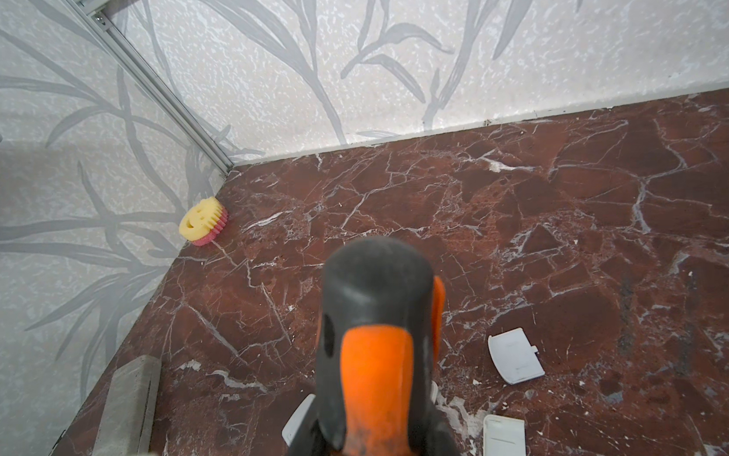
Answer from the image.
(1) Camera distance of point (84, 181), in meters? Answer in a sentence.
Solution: The camera sees point (84, 181) at a depth of 0.608 meters.
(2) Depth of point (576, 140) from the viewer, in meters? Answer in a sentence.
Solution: The estimated depth of point (576, 140) from the camera is 0.450 meters.
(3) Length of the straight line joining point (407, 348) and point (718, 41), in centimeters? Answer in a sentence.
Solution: Measured in 3D, the distance from point (407, 348) to point (718, 41) is 64.8 centimeters.
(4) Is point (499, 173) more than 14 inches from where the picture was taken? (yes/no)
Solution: yes
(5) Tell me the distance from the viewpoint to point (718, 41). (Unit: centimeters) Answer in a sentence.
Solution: Measured from the camera, point (718, 41) is 41.0 centimeters away.
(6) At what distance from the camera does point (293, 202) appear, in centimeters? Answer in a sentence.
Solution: From where the picture was taken, point (293, 202) is about 63.1 centimeters away.
